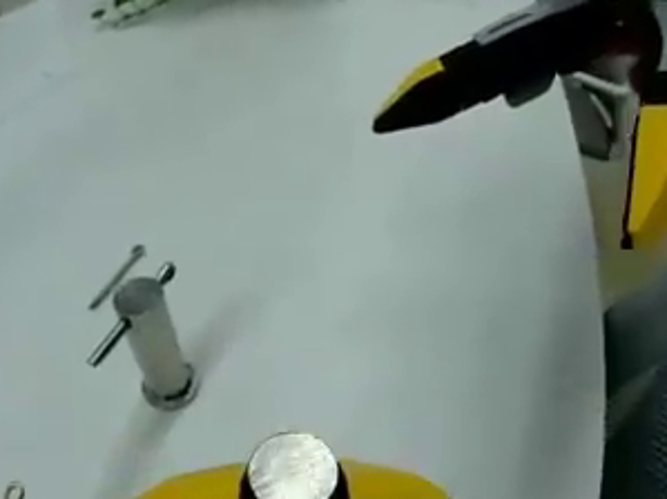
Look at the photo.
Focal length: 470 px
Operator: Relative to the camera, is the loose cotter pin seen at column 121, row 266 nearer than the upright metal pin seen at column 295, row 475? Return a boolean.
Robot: False
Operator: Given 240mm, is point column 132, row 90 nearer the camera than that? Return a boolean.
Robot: False
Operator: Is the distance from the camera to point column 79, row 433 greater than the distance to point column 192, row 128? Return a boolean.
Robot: False
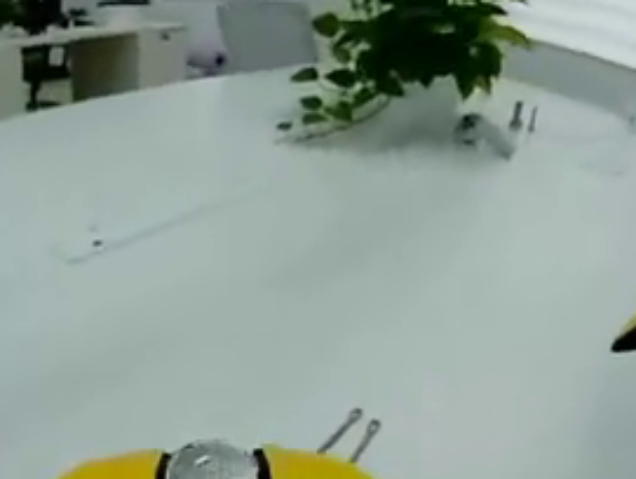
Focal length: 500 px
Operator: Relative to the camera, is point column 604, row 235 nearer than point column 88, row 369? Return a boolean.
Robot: False
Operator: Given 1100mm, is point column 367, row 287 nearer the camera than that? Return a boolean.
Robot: True
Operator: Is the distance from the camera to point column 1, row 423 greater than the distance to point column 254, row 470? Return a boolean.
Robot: True
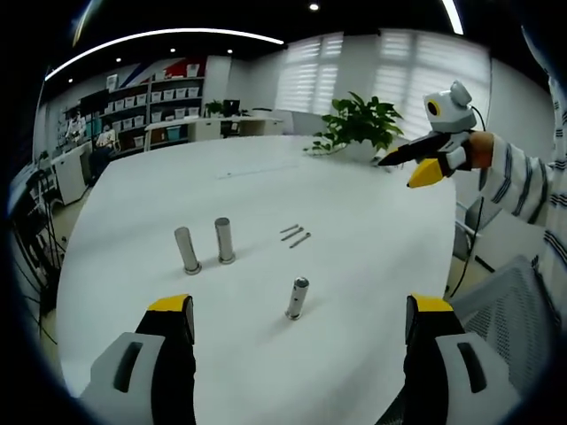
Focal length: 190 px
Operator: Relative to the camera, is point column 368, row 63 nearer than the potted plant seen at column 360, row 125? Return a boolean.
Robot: False
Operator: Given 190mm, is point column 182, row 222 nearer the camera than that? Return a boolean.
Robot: False
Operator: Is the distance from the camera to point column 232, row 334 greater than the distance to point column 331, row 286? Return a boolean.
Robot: False
